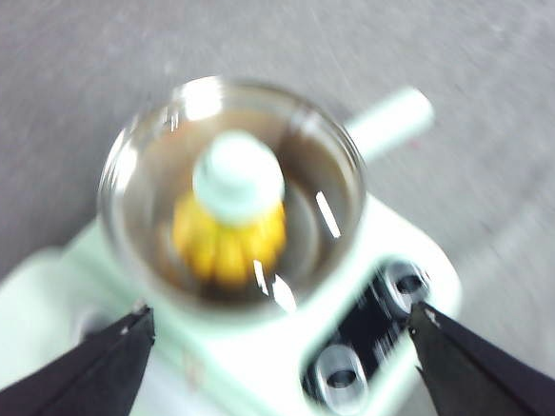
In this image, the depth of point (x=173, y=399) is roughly 26.3 cm.
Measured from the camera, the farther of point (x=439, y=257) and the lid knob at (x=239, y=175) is point (x=439, y=257).
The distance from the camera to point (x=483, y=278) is 39.3 cm.
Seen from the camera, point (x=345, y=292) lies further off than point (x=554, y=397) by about 25.1 cm.
